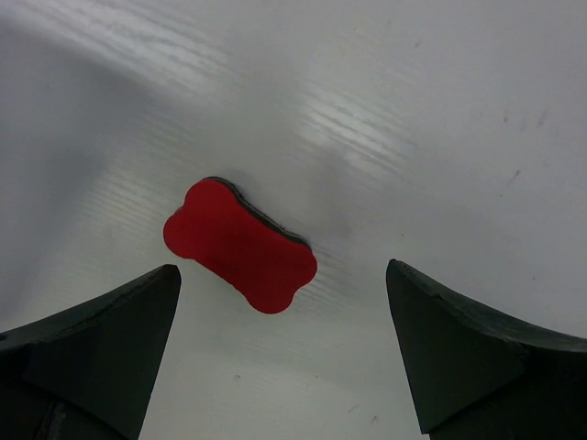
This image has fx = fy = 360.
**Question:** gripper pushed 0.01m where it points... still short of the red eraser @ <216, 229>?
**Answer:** yes

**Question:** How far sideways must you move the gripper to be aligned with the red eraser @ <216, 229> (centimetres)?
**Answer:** 3.2cm left

